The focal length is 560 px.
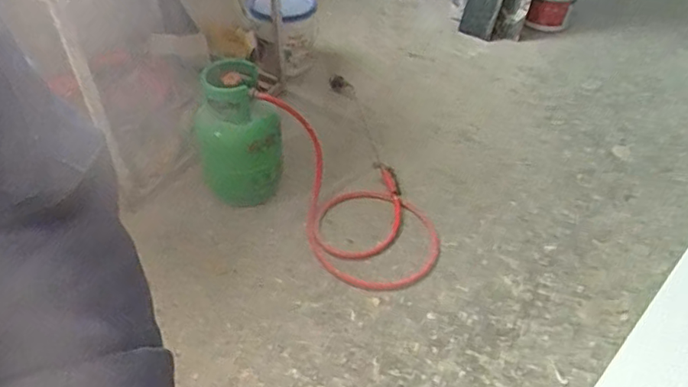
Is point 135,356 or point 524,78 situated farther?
point 524,78

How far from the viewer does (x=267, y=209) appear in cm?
176.6

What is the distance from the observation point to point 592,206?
5.552 ft

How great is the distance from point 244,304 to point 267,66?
113.2 cm

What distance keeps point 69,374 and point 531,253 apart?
58.38 inches

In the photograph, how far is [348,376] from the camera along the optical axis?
1.36 m

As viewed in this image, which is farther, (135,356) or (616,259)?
(616,259)

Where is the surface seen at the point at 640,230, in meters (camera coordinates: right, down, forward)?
(0.857, 0.107, 1.623)

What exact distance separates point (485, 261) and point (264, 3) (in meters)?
1.31

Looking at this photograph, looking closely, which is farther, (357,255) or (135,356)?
(357,255)

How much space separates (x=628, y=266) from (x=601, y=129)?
55.0cm

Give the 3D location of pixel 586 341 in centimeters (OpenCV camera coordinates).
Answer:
(59.5, 36.3, 137.9)

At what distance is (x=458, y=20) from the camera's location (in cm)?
267.4

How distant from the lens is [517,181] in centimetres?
176.8

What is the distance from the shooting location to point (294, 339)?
4.667 ft

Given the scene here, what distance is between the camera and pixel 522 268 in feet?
5.16

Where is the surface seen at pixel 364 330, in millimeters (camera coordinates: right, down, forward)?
(52, 353, 1456)

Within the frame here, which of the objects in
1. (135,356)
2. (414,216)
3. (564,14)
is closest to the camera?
(135,356)

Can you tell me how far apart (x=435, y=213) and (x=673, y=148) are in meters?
0.82

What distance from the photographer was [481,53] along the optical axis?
87.95 inches

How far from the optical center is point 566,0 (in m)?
2.04

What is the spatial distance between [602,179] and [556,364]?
2.208 feet

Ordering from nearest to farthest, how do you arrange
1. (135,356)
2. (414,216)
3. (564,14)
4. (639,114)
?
(135,356), (414,216), (639,114), (564,14)
